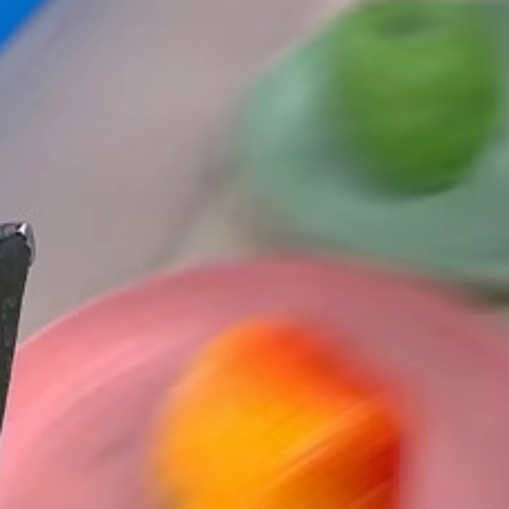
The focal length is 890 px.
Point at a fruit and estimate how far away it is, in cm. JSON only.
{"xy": [280, 454], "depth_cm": 20.1}
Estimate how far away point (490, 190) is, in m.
0.34
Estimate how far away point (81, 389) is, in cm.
28.8
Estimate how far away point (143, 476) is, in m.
0.27
